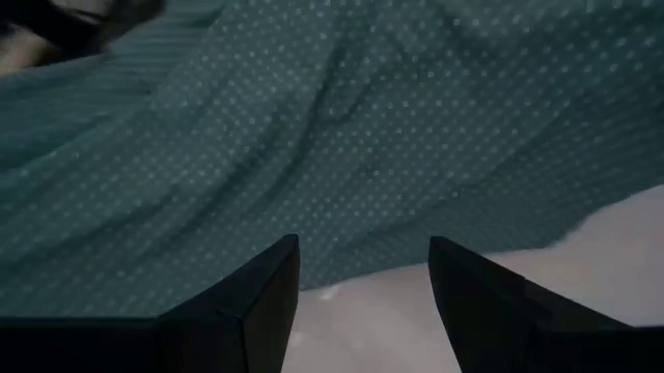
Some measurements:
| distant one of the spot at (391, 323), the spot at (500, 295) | The spot at (391, 323). |
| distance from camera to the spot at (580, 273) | 308 millimetres. |
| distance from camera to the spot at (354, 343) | 338 millimetres. |
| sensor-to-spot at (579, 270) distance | 308 millimetres. |
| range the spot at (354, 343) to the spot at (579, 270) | 224 millimetres. |
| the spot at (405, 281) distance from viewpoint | 340 millimetres. |
